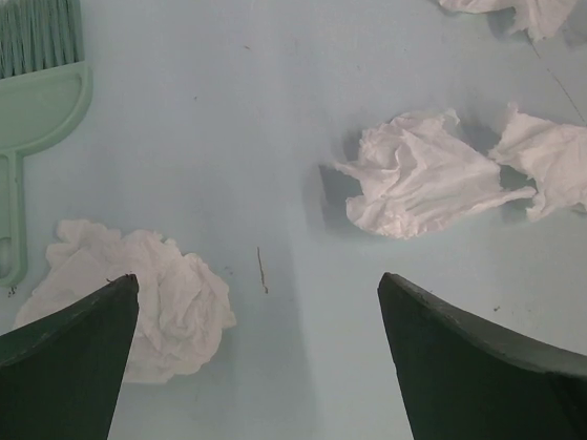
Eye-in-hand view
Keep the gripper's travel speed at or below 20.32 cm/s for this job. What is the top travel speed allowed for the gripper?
The top travel speed allowed is 20.32 cm/s.
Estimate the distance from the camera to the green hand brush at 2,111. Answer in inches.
9.9 inches
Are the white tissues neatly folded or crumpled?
Crumpled
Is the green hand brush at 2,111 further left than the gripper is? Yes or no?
Yes
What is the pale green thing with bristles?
It is a hand brush.
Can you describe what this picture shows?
Several crumpled white tissues and a pale green brush lie on a light bluish surface, with two dark gripper fingers reaching in from the bottom.
